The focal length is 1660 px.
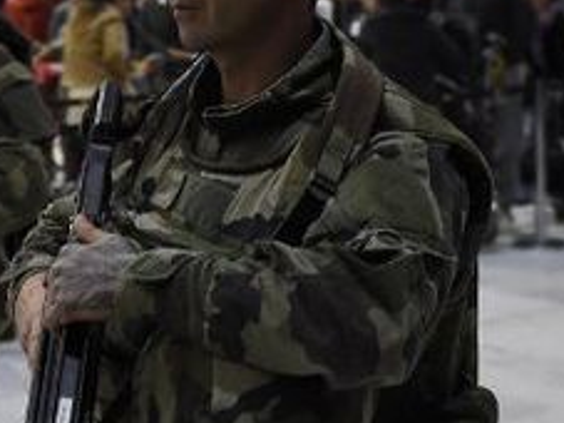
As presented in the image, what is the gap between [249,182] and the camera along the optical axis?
1.78 meters

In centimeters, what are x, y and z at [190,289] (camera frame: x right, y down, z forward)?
(-9, 8, 162)

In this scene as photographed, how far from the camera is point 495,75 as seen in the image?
31.8ft

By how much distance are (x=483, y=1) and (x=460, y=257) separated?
27.2 ft

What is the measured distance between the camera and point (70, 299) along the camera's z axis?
5.48 feet

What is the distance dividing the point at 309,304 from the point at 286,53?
38 centimetres

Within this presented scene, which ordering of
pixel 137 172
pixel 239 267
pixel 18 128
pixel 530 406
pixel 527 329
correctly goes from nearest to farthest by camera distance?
1. pixel 239 267
2. pixel 137 172
3. pixel 18 128
4. pixel 530 406
5. pixel 527 329

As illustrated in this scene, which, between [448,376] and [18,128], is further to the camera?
[18,128]

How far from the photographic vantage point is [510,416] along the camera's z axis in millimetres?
5936

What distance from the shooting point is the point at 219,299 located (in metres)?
1.60

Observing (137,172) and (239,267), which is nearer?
(239,267)

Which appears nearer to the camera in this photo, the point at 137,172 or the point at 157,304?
the point at 157,304

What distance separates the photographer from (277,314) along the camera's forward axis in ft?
5.16

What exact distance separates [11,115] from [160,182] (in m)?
1.15

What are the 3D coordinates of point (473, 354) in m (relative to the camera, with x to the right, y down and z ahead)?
(0.22, 0.17, 1.94)

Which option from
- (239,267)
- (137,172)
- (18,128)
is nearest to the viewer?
(239,267)

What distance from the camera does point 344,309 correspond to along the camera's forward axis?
1.58 meters

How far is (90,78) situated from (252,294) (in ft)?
24.4

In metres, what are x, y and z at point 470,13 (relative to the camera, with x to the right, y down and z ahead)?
(1.14, -1.19, 10.08)

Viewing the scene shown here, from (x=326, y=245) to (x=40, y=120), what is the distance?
4.76ft

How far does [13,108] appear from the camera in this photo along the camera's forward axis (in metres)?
2.97

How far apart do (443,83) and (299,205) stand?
22.5 ft

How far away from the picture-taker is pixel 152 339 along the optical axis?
5.68 ft
